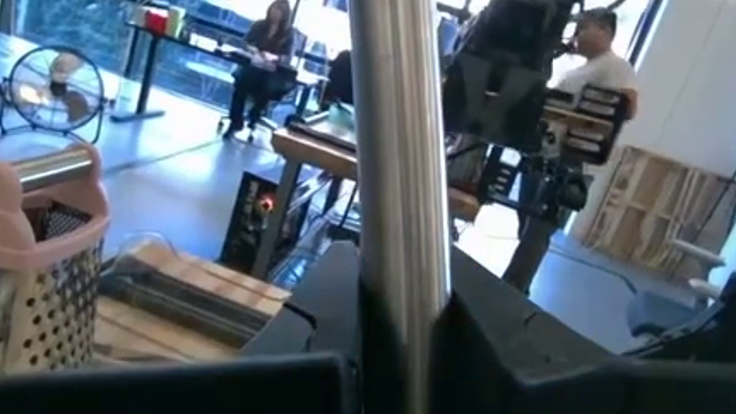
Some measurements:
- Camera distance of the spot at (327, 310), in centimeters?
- 7.5 cm
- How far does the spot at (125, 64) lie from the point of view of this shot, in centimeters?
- 465.9 cm
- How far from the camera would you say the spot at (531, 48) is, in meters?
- 0.410 m
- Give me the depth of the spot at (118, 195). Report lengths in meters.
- 3.076 m
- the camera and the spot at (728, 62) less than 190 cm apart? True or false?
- False
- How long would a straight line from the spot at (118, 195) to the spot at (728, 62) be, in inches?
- 174.9 in
